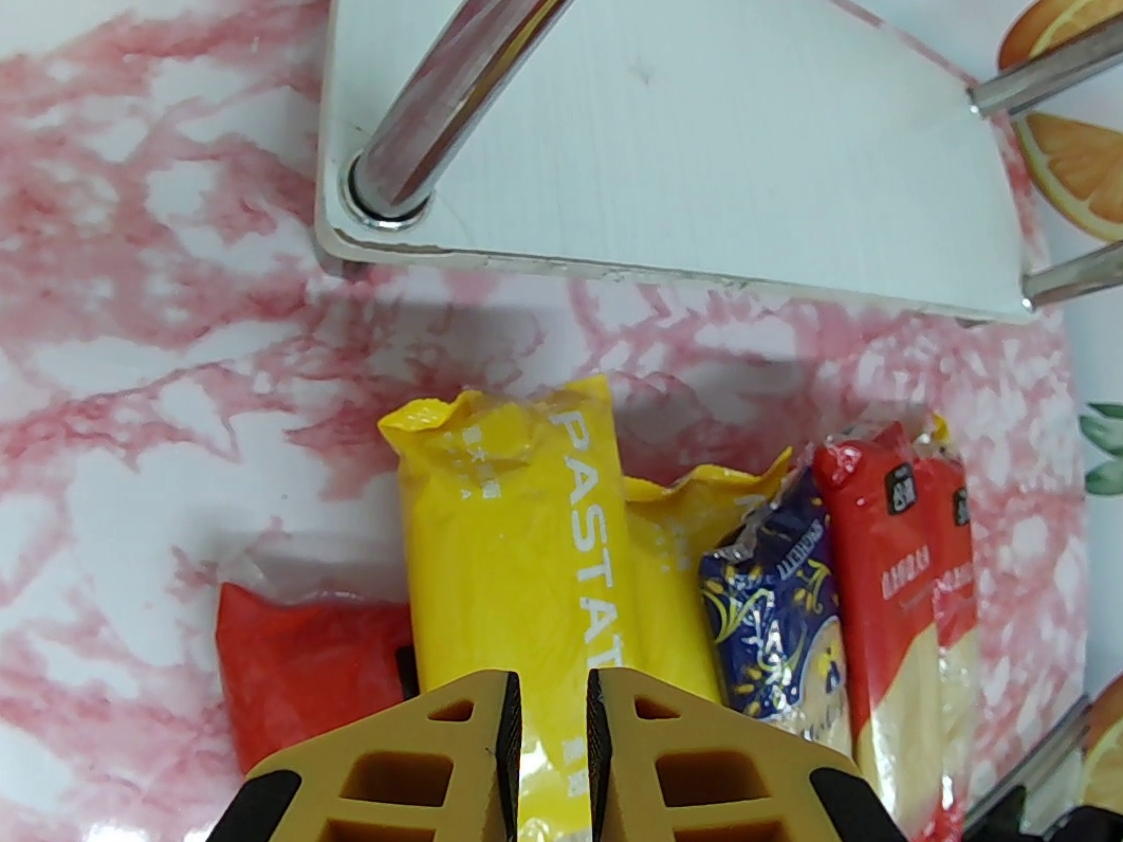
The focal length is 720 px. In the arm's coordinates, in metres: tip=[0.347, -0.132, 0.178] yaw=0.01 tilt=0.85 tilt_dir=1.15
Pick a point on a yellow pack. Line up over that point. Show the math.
Yellow pack: pixel (518, 518)
Going straight down, the gripper lands at: (307, 587)
Gap right in the image ≈ 0.049 m
Gap up in the image ≈ 0.027 m
Image right, in the arm's axes = (cos(yaw), sin(yaw)) = (cos(0.01), sin(0.01)) = (1.000, 0.010)
Image up, in the arm's axes = (-sin(yaw), cos(yaw)) = (-0.010, 1.000)
Move = gap right × image right + gap up × image up = 0.049 × (1.000, 0.010) + 0.027 × (-0.010, 1.000) = (0.049, 0.027) m
Goal = tip + move = (0.347, -0.132) + (0.049, 0.027) = (0.396, -0.105) m
Length of the move = √(0.049² + 0.027²) = 0.056 m
Lined up before the move (within 0.02 m)? 0.056 ≥ 0.02, so no
